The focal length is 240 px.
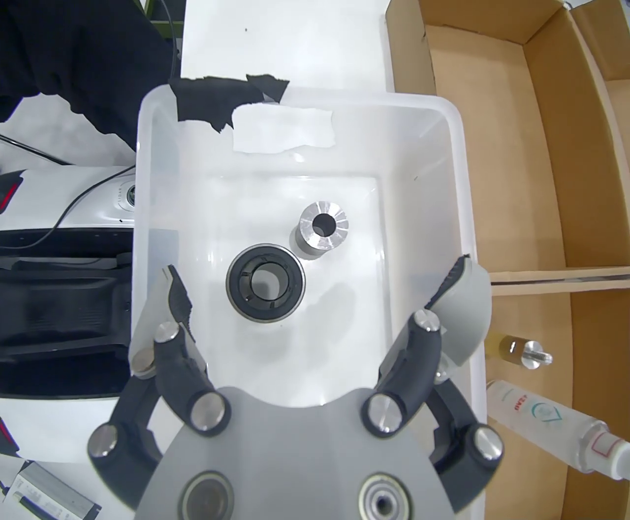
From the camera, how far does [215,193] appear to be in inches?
8.70

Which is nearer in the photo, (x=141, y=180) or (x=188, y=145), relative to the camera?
(x=141, y=180)

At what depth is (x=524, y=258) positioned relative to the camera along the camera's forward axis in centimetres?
24.2

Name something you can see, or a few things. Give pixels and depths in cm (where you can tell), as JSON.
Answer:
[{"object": "clear plastic bin", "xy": [456, 162]}, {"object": "black ring bearing", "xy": [267, 284]}, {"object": "silver slotted collet", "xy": [321, 230], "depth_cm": 18.2}]

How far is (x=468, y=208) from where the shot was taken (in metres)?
0.141

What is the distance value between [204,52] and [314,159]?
174mm

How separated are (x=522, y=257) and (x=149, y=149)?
1.151 ft

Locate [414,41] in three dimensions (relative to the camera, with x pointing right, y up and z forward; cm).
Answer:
(10.1, 19.2, 20.5)

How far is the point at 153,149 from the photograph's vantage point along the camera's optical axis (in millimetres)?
131

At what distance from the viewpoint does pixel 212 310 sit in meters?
0.208

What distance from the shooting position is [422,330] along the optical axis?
80 millimetres

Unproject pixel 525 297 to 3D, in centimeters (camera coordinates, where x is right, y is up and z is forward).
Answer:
(23.8, -5.4, 23.7)

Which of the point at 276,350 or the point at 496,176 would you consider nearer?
the point at 276,350

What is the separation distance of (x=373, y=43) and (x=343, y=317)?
1.014 ft

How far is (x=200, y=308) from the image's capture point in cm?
20.7

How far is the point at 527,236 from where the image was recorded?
245 mm

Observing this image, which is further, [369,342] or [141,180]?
[369,342]

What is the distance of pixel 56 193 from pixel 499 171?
0.706 meters
